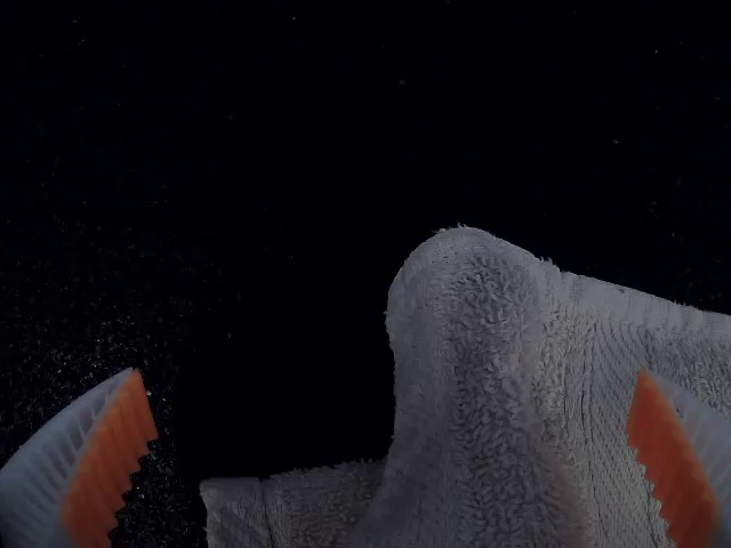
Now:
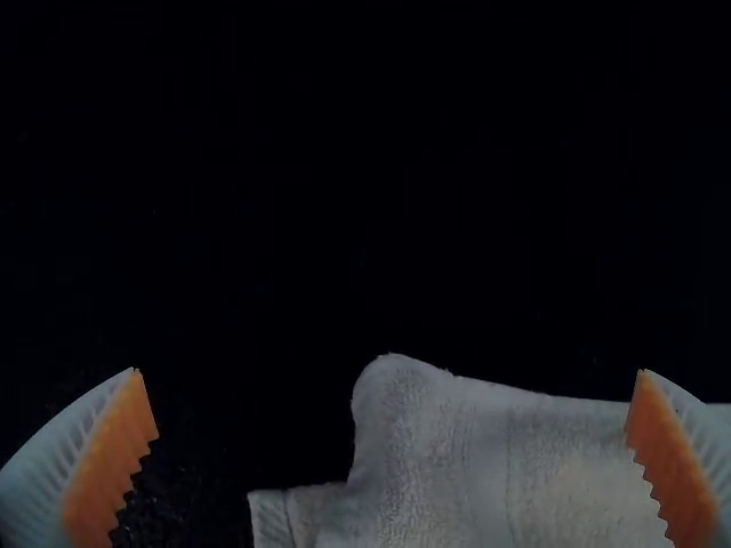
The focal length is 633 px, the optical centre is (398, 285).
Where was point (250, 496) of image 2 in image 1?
[204, 491]
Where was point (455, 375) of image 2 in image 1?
[562, 269]
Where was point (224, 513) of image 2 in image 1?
[166, 511]
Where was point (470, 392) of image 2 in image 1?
[588, 300]
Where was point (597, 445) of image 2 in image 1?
out of view
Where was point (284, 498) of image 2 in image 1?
[264, 495]
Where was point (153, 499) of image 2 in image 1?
hidden
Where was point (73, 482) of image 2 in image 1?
on the gripper
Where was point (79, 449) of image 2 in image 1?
on the gripper
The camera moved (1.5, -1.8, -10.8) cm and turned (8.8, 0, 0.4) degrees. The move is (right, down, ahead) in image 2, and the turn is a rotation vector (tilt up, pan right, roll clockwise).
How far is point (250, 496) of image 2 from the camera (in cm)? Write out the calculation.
Same point in image 1: (204, 491)
Lens distortion: too large to triangulate
Depth by eye ≈ 22.0 cm
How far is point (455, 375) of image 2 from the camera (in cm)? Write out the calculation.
Same point in image 1: (562, 269)
Lens distortion: small
Without the rotation = (562, 269) rotated by (-8.8, 0, -0.4) degrees = (564, 366)
Shift in x = 564 - 455 = 109 px
Pixels from centre = 564 - 398 = 166 px
Depth = (focal length · move right - pixels from centre · move ahead) / shift = (633 · 1.5 - 166 · (-10.8)) / 109 = (949.5 - (-1792.8)) / 109 = 2742.3 / 109 = 25.2 cm
